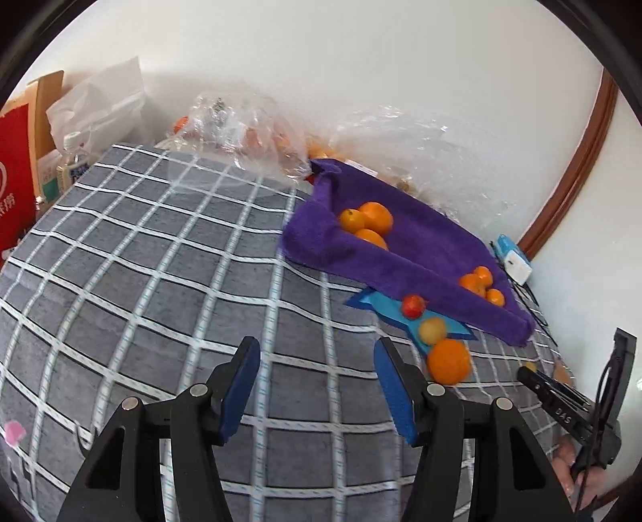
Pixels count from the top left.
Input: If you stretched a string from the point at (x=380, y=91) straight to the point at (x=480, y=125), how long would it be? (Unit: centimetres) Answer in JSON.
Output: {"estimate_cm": 25.0}
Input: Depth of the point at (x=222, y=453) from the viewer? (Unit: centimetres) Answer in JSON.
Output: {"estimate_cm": 9.0}
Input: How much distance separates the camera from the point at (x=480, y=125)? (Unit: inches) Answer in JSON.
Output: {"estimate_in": 15.2}
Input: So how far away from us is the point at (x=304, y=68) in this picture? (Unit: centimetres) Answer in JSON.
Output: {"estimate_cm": 33.4}
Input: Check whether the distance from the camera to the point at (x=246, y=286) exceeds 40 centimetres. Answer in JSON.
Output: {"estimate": false}
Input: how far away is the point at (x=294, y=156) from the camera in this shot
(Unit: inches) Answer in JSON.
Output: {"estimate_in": 10.8}
